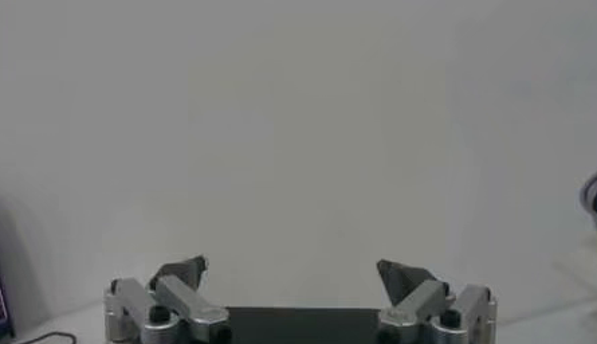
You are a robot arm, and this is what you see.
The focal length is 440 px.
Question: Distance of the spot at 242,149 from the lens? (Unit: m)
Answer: Approximately 0.678 meters

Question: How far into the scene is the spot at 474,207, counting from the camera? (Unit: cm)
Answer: Approximately 64.8 centimeters

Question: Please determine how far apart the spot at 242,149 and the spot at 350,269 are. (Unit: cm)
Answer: Approximately 24.6 centimeters

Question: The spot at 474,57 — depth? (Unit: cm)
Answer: Approximately 62.3 centimeters

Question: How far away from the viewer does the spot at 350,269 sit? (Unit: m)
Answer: Approximately 0.681 meters

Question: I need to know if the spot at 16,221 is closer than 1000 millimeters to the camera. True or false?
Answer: True

